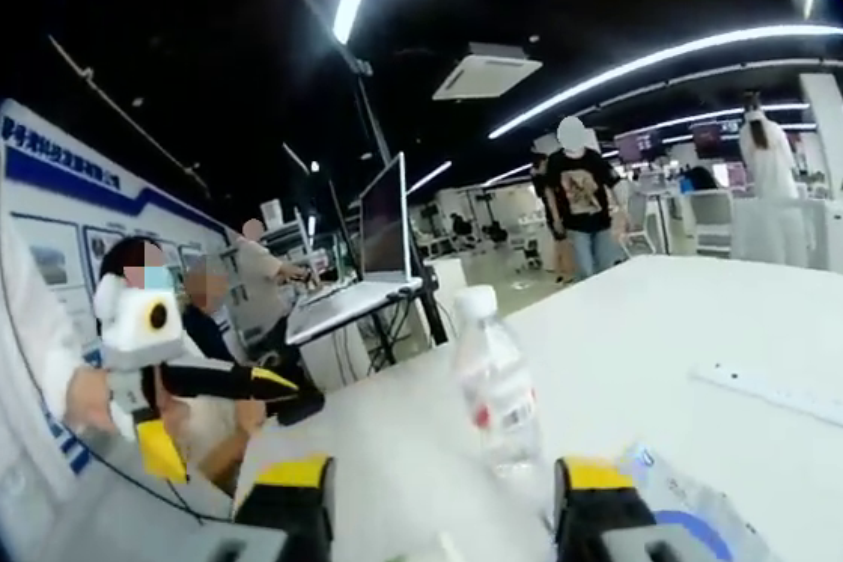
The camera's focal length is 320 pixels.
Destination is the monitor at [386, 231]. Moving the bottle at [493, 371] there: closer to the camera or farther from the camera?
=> Farther
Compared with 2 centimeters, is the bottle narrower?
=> No
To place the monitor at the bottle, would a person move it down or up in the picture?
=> Down
